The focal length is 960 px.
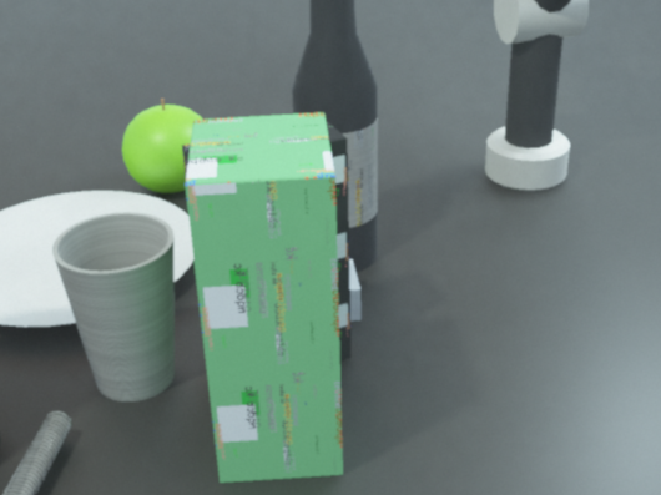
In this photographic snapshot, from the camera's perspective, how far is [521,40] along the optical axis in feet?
2.512

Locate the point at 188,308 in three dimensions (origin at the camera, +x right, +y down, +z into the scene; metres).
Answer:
(-0.102, 0.044, 0.685)

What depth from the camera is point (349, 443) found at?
56.2 centimetres

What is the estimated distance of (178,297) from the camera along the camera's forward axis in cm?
69.8

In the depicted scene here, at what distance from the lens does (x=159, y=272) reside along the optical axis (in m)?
0.556

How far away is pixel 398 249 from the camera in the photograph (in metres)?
0.747

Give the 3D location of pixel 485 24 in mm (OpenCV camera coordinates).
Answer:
(194, -280, 1209)

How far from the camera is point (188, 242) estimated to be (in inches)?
29.00

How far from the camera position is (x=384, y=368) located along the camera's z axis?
62.1cm

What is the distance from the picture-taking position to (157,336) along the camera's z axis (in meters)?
0.579

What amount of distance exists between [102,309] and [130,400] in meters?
0.075

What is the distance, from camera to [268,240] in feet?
1.499

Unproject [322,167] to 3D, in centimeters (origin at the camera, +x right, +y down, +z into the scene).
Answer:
(-0.4, -3.7, 44.9)

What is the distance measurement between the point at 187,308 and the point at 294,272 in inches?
9.28
